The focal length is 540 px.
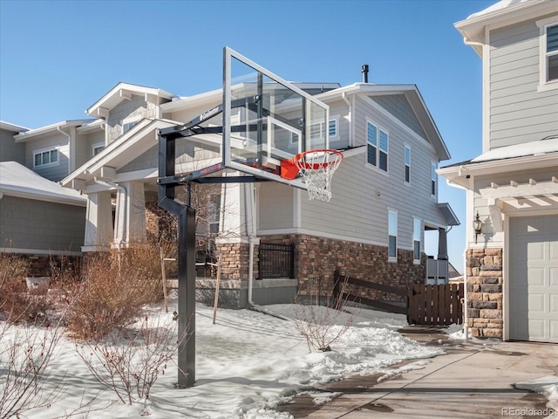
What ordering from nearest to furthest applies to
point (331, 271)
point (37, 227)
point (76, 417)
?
point (76, 417)
point (331, 271)
point (37, 227)

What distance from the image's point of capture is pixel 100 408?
17.5 ft

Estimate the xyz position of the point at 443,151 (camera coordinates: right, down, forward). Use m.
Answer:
(7.37, -2.60, 24.03)

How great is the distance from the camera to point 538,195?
1013cm

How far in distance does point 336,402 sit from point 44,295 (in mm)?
6523

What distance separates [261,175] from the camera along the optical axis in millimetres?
7910

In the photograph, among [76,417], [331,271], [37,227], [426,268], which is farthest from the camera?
[426,268]

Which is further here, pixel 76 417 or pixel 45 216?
pixel 45 216

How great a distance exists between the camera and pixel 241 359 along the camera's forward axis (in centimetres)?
831

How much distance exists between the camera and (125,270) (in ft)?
35.2

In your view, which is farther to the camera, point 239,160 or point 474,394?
point 239,160

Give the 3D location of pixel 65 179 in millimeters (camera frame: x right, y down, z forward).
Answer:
(-6817, -962, 17141)

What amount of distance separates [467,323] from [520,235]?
2052 mm

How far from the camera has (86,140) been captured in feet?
74.2

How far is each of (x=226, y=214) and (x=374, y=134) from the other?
698cm

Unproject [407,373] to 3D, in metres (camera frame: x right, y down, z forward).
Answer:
(1.84, 2.34, 7.68)

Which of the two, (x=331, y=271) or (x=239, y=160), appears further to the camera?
(x=331, y=271)

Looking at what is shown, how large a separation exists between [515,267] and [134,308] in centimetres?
732

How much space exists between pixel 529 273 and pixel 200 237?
824 cm

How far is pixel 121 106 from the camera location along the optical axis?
20453mm

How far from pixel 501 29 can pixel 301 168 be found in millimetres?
5982

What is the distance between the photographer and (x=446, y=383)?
6.97 metres

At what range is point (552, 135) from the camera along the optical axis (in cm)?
1062
